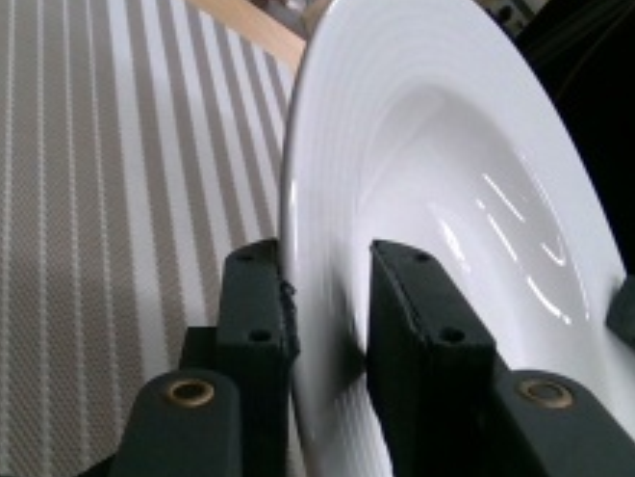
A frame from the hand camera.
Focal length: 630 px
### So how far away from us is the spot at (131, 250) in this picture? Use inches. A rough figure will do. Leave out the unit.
9

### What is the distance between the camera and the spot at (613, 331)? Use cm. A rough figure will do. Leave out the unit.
24

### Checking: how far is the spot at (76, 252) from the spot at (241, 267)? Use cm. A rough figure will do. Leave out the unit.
15

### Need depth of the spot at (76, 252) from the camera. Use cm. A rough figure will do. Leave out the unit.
22

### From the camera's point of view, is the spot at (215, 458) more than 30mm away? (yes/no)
Yes.

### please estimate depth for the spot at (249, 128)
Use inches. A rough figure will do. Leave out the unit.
14

